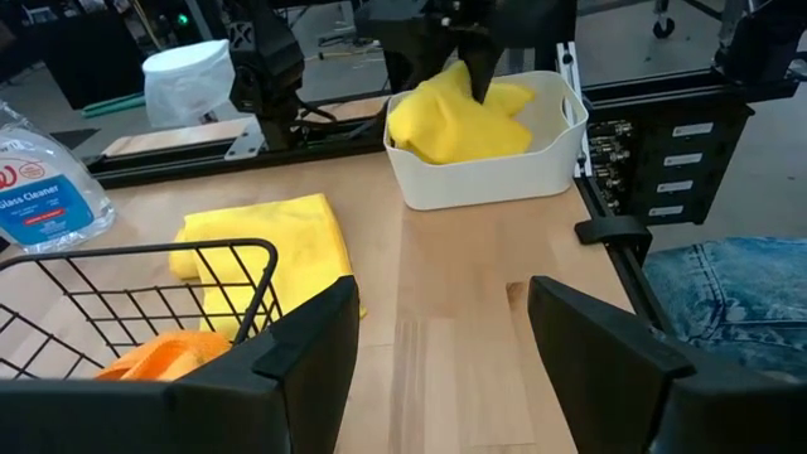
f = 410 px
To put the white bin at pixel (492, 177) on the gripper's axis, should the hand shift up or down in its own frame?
down
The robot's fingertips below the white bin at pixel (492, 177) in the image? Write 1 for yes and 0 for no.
1
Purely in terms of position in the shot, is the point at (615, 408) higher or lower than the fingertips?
lower
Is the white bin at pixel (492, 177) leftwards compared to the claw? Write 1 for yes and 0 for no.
0
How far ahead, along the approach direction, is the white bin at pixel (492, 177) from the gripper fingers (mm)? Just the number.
306
